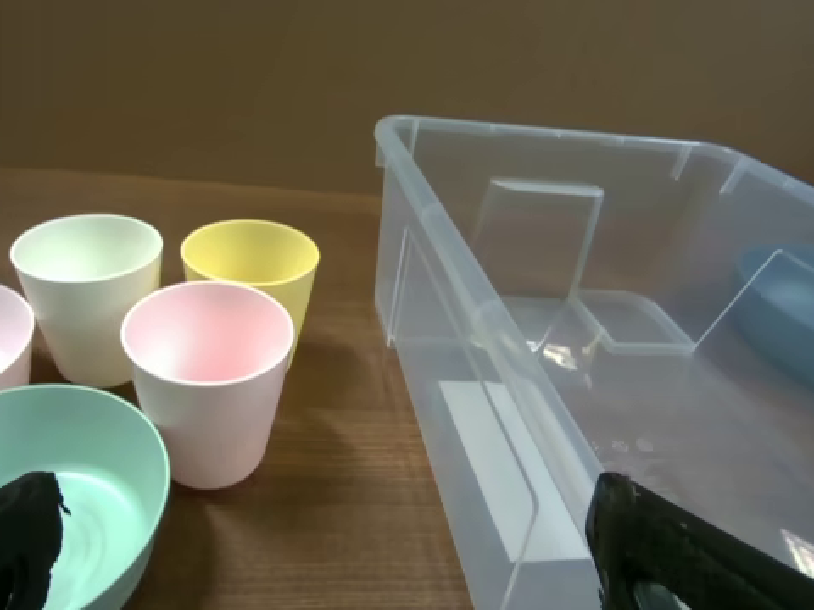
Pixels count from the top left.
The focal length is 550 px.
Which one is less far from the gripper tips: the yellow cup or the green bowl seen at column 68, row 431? green bowl
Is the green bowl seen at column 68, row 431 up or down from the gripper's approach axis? down
